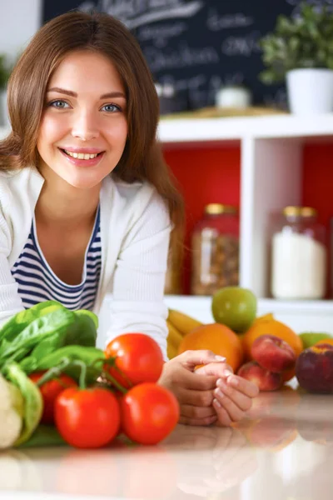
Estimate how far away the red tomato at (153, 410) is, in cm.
101.5
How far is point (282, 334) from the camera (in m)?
1.422
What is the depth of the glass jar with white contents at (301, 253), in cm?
234.5
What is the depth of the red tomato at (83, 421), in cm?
99.3
